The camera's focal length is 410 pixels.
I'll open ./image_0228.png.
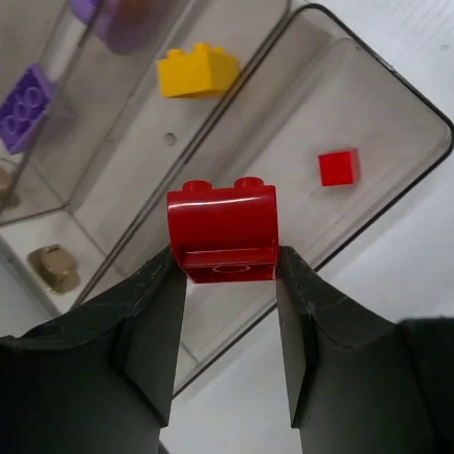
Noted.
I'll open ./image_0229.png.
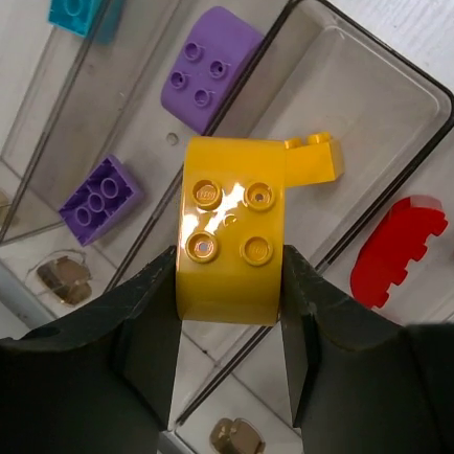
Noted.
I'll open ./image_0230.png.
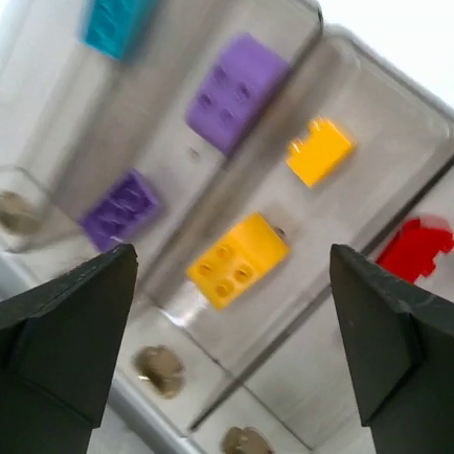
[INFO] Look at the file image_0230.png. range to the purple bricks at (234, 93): 21 cm.
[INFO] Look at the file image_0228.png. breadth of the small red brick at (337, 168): 2 cm.
